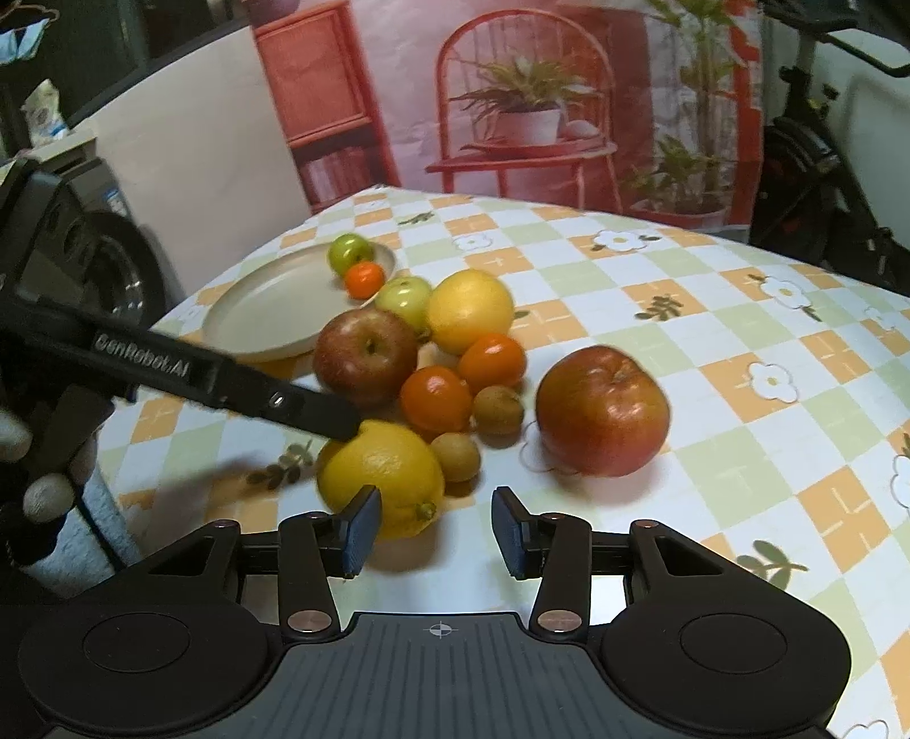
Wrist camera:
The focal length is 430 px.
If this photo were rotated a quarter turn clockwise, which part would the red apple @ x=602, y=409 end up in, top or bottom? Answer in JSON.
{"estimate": "bottom"}
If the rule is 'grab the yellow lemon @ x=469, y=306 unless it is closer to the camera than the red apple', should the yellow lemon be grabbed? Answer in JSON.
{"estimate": "yes"}
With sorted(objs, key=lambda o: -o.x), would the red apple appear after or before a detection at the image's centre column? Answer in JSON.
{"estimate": "before"}
